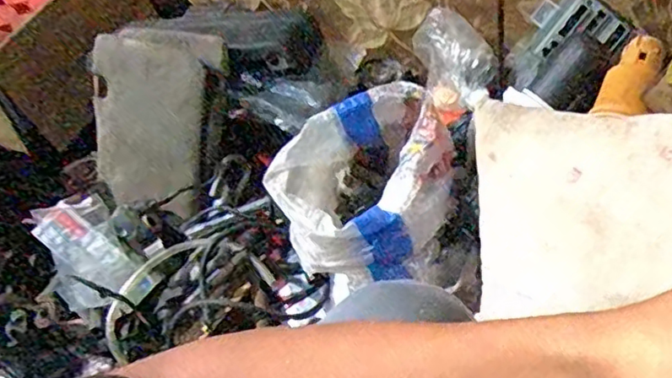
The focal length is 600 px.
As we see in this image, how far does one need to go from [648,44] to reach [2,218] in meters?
0.88

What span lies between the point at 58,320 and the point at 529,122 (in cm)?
62.2

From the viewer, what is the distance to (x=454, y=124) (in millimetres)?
907

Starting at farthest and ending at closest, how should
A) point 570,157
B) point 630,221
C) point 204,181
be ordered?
point 204,181 → point 570,157 → point 630,221

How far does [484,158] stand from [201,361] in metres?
0.43

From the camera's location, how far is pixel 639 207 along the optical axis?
20.62 inches

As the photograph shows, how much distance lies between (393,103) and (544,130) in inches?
8.46

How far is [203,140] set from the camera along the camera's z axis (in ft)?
2.78

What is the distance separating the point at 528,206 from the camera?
604mm

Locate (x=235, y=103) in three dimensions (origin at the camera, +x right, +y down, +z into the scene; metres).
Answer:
(-0.133, -0.115, 0.850)

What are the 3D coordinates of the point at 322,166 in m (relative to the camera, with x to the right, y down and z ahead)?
(-0.016, -0.028, 0.781)

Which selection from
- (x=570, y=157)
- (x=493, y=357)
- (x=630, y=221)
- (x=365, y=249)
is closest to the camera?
(x=493, y=357)

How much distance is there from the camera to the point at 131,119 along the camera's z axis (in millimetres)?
824

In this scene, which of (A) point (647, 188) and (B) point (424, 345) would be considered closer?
(B) point (424, 345)

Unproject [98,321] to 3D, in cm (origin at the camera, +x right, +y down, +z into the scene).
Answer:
(-29.6, 16.8, 79.3)

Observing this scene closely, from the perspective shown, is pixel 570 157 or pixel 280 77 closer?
pixel 570 157

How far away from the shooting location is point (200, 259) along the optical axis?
2.616ft

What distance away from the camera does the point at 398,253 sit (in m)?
0.75

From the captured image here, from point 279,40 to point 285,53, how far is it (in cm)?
1.9

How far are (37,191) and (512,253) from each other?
0.67m

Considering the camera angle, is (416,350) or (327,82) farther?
(327,82)

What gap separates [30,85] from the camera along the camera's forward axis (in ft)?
3.00

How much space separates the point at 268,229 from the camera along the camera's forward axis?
826 millimetres
